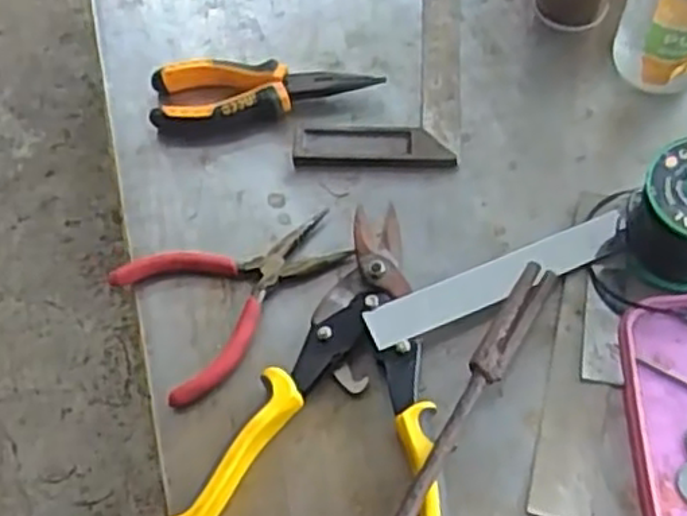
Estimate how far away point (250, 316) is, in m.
0.530
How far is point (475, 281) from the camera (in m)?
0.515
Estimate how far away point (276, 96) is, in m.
0.580
